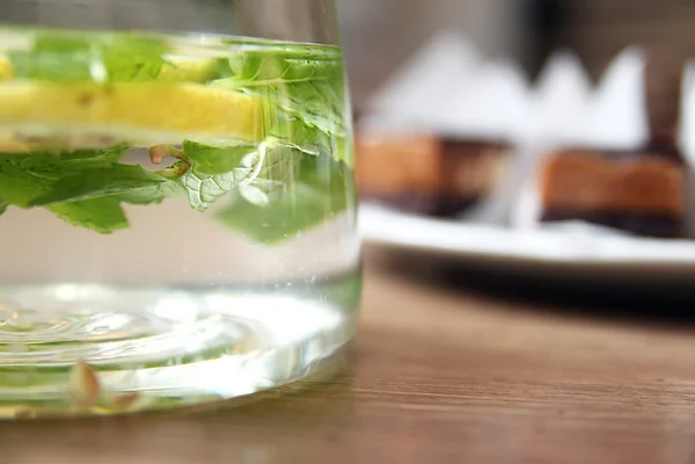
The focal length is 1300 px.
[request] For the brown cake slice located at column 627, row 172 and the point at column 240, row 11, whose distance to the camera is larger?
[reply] the brown cake slice located at column 627, row 172
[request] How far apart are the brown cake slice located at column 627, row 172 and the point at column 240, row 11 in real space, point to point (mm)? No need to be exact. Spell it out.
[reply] two hundred twenty-two millimetres
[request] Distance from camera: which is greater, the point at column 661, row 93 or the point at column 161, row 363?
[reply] the point at column 661, row 93
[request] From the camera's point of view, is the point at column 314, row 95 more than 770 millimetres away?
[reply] nope
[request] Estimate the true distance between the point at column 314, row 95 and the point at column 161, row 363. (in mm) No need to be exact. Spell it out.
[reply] seventy-five millimetres
